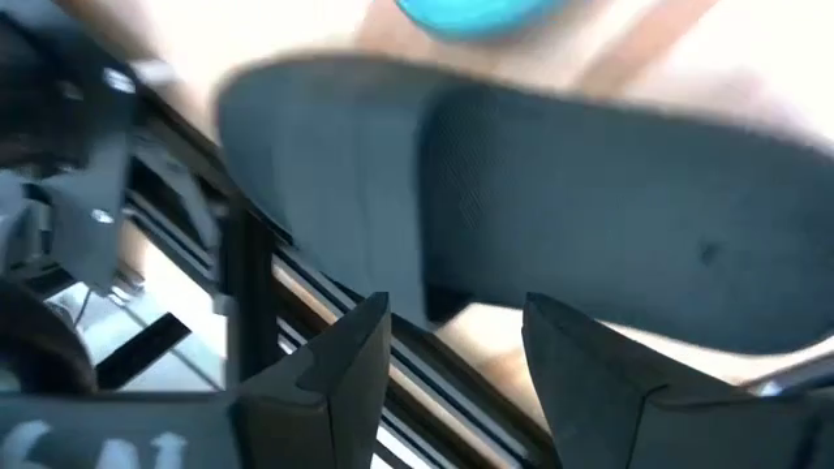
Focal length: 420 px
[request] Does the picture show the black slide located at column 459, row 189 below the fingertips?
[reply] no
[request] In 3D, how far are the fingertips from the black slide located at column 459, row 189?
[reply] approx 5.4 cm
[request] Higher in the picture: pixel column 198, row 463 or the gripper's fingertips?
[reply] the gripper's fingertips
